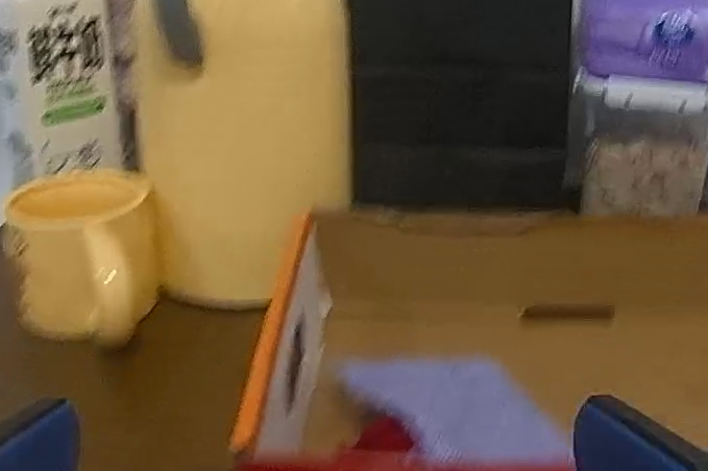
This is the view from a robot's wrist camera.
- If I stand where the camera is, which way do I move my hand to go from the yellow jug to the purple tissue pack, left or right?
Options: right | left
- right
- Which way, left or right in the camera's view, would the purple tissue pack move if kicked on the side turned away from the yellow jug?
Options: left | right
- left
